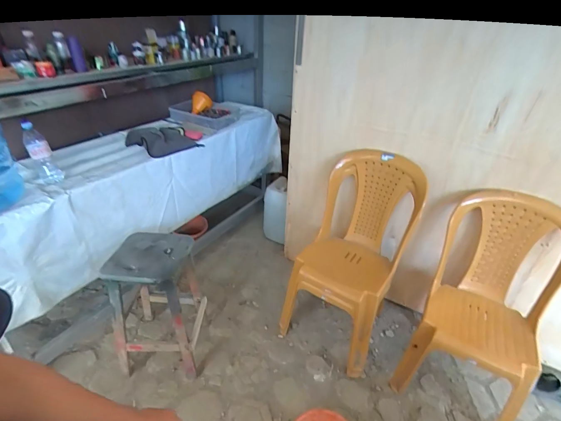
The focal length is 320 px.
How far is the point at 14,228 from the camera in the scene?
1.093 metres

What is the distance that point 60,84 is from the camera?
56.49 inches

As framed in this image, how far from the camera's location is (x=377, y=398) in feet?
4.481

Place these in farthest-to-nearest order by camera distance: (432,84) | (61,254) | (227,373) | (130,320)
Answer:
(130,320)
(227,373)
(61,254)
(432,84)

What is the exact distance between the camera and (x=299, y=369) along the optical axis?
4.923ft

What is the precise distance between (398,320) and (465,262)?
1.687 ft

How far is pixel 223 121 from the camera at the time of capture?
1875mm

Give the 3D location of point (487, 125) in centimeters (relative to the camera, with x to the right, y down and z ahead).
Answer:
(73.9, -30.5, 115.2)

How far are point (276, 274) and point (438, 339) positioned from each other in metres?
1.042

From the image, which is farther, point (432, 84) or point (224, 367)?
point (224, 367)

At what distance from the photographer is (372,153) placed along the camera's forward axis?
4.571 ft

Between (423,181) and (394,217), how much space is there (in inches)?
9.28

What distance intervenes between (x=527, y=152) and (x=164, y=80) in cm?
177.8

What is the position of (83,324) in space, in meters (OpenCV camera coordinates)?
(-0.969, 0.561, 1.584)

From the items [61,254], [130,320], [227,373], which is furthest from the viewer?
[130,320]

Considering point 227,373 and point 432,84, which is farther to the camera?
point 227,373

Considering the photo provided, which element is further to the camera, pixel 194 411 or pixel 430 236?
pixel 430 236

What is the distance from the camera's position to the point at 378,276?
52.80 inches

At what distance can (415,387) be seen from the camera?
1462 millimetres

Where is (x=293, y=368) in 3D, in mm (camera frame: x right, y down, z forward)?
(59, 739, 1506)

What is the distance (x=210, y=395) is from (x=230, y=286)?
738 mm

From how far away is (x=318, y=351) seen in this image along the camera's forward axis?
5.089 feet

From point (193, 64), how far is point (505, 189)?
5.459ft
